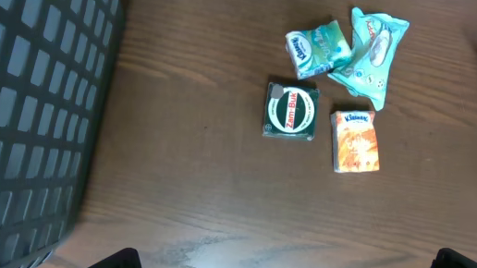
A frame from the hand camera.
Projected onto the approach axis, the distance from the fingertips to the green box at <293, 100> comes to 0.286 meters.
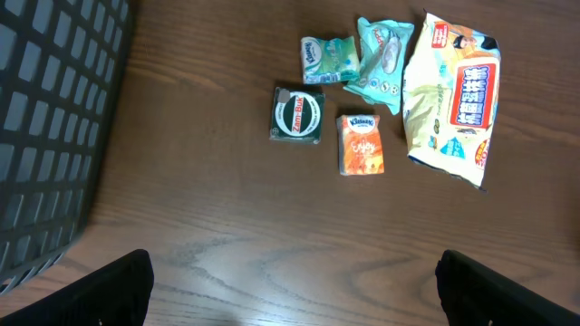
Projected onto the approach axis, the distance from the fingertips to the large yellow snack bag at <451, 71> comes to 0.325 meters.
